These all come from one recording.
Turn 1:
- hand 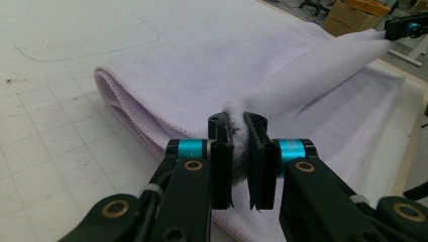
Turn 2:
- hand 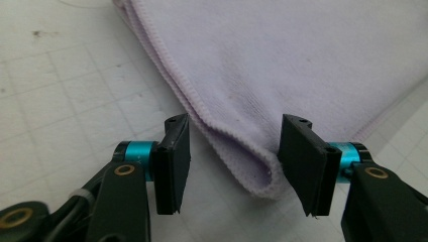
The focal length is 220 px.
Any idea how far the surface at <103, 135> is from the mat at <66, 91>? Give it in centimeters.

Straight line: 3.4 cm.

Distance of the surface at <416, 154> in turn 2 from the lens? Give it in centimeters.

Roughly 14.6 cm.

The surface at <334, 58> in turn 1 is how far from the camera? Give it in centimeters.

I'd say 22.3 cm.

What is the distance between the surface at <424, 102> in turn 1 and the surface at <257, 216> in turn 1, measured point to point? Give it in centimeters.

My estimate is 36.8 cm.

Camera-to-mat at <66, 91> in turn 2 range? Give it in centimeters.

The depth is 11.5 cm.

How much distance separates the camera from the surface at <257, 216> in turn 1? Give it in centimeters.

It's roughly 10.5 cm from the lens.

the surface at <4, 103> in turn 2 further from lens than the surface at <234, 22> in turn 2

no

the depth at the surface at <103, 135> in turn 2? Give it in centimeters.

The depth is 10.6 cm.

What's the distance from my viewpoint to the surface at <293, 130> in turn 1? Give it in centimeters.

20.1 cm from the camera.

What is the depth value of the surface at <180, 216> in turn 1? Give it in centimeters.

That's 5.0 cm.

